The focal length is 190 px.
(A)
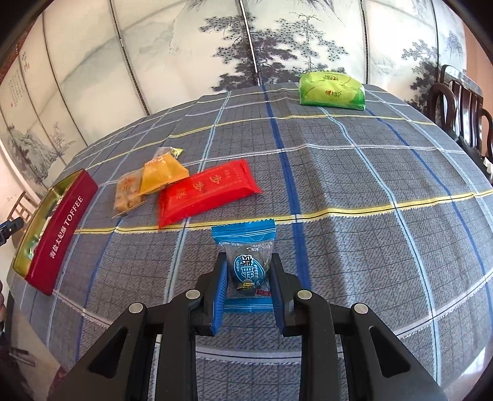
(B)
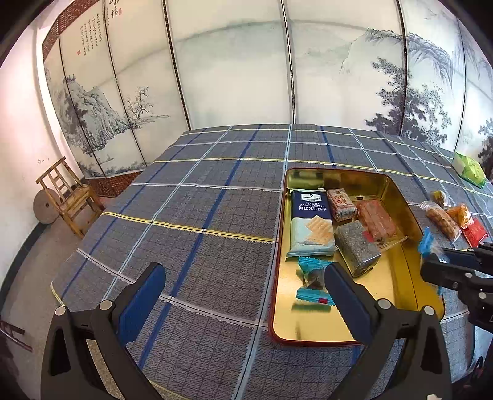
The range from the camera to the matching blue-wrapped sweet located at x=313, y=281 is sixteen centimetres.
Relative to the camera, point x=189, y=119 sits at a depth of eighty-two centimetres.
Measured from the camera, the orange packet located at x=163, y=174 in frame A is twenty centimetres away.
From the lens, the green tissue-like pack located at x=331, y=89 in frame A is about twenty-eight centimetres away.
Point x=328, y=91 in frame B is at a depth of fifty-nine centimetres.
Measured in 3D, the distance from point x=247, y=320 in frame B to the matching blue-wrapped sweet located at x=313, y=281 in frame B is eight centimetres.
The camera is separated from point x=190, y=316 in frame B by eighteen centimetres.
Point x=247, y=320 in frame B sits seventeen centimetres from the camera.
